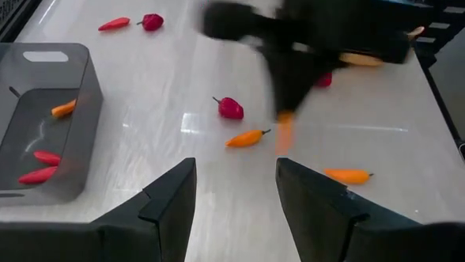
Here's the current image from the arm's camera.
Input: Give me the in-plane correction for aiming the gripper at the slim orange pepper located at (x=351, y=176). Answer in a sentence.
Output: In the plane perpendicular to the gripper's axis, the tool must move to align with the slim orange pepper located at (x=351, y=176) by 16.9 cm right and 11.7 cm down.
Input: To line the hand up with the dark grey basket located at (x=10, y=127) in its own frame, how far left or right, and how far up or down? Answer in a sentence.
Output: To line the gripper up with the dark grey basket located at (x=10, y=127) in its own frame, it should move 29.6 cm left and 6.4 cm down.
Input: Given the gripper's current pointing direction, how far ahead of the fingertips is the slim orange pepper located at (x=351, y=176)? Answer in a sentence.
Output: In the gripper's forward direction, the gap from the tips to the slim orange pepper located at (x=351, y=176) measures 19.6 cm.
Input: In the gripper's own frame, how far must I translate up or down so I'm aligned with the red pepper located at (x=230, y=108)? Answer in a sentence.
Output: For the arm to point straight at the red pepper located at (x=230, y=108), its up/down shift in gripper coordinates is 4.1 cm down.
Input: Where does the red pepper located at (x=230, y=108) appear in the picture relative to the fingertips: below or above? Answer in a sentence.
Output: In the picture, the red pepper located at (x=230, y=108) is above the fingertips.
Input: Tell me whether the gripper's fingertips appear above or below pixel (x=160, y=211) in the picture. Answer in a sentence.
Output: The gripper's fingertips appear above pixel (x=160, y=211) in the picture.
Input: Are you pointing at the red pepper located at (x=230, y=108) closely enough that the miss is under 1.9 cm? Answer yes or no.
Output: no
